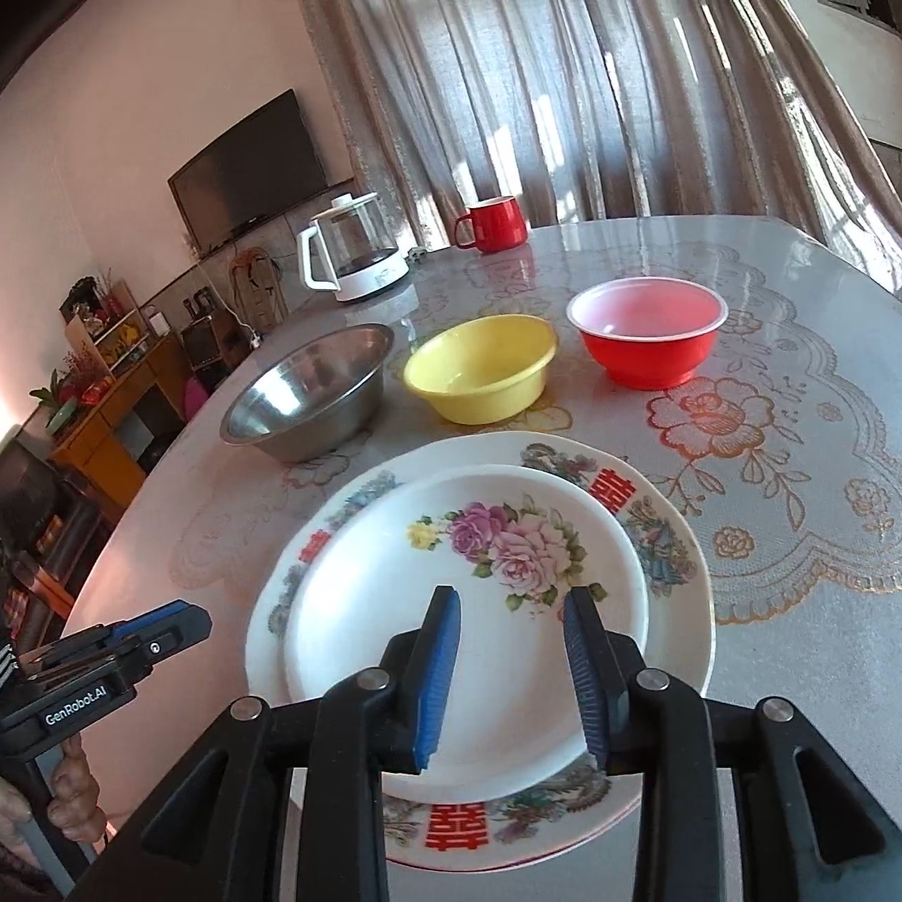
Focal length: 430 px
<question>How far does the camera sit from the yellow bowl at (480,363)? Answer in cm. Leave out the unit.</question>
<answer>34.4</answer>
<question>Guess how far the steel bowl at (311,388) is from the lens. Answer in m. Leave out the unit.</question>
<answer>0.371</answer>
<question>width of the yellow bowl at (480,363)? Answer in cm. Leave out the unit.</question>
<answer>10.3</answer>
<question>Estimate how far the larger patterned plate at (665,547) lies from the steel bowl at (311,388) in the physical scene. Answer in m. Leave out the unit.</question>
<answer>0.348</answer>
